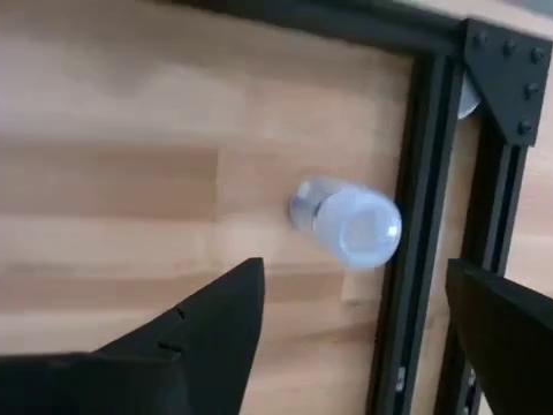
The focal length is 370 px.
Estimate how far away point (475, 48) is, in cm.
18.9
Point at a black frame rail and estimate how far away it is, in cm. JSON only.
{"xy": [455, 46], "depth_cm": 18.8}
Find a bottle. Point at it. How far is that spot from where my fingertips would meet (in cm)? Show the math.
Where the fingertips would meet: pixel (361, 272), depth: about 10.9 cm
Bottle: pixel (343, 213), depth: about 14.6 cm
Ahead = object depth - fingertip depth = 14.6 - 10.9 = 3.7 cm
Right of the fingertips: about -0.3 cm
Down from the fingertips: about -1.6 cm
Straight-line distance = sqrt(ahead^2 + right^2 + down^2) = sqrt(3.7^2 + (-0.3)^2 + (-1.6)^2) = 4.0 cm
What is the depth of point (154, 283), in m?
0.179
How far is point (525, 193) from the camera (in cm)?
25.0
